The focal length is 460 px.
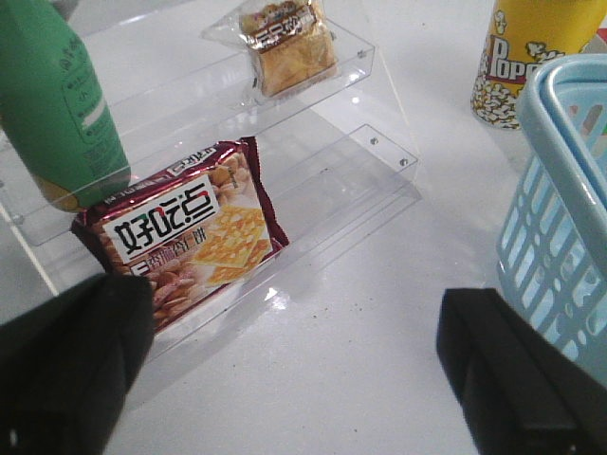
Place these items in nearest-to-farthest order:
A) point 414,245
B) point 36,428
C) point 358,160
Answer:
point 36,428 < point 414,245 < point 358,160

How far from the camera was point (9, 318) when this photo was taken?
15.82 inches

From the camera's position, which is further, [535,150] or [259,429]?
[259,429]

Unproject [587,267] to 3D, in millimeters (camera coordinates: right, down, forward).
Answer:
(171, 37, 283)

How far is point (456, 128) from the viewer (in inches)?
22.34

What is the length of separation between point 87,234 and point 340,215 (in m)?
0.246

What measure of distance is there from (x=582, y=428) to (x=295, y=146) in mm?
494

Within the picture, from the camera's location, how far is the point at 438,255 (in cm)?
44.7

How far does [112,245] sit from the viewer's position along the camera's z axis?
12.58 inches

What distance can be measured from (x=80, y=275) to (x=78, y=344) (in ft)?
1.279

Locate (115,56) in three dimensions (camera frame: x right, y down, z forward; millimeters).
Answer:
(-271, -216, 672)

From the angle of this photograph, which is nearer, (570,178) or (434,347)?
(570,178)

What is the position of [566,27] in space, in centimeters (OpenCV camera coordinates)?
(25.1, -17.2, 44.9)

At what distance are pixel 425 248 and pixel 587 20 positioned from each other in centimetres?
26.7

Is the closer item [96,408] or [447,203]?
[96,408]

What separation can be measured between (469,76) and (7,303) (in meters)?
0.596

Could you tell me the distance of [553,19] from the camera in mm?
445

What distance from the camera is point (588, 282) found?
0.938ft

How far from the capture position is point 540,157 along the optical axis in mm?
288

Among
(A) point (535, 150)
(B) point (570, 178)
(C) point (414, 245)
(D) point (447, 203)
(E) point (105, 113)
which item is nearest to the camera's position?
(B) point (570, 178)

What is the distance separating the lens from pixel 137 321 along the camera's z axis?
0.095 meters

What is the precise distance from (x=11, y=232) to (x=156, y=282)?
0.214m

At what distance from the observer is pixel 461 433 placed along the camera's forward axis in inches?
13.55
